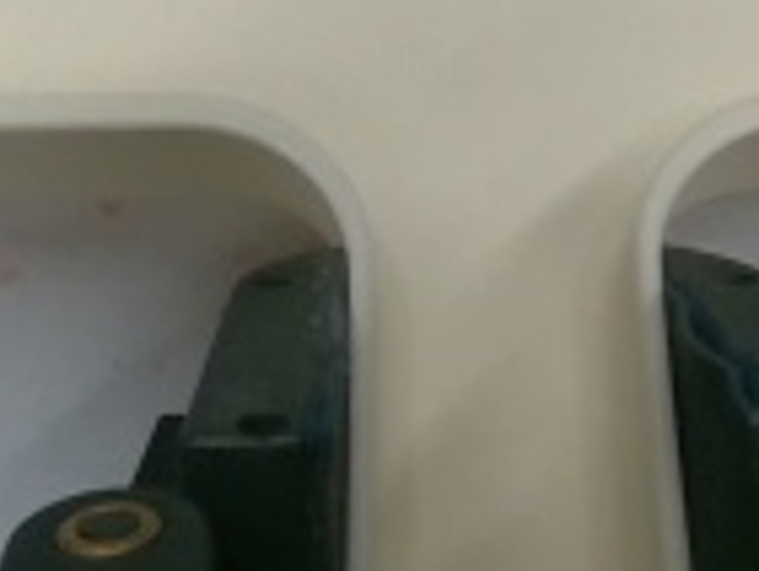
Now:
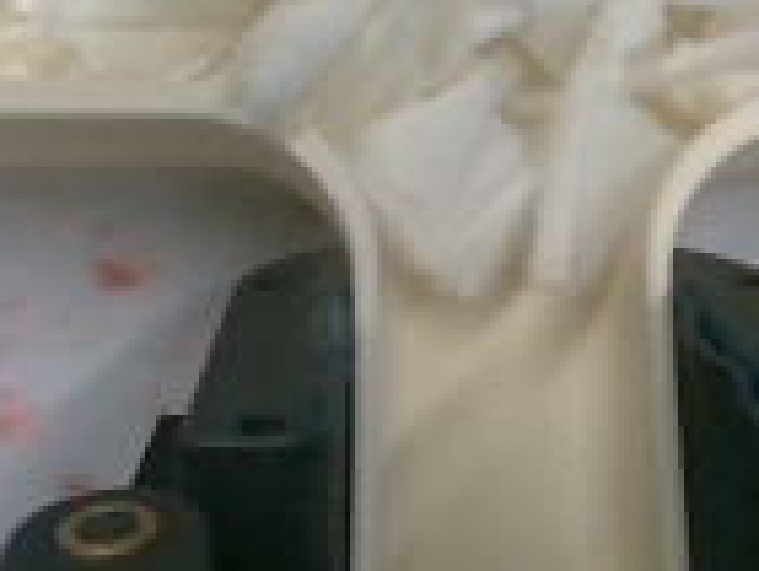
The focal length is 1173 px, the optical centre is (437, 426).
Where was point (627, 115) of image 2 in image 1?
moved
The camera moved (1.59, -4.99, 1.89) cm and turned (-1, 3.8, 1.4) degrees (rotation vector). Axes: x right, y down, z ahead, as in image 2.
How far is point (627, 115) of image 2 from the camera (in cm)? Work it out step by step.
In image 1: it moved, so can't triangulate
Depth ≈ 9.9 cm
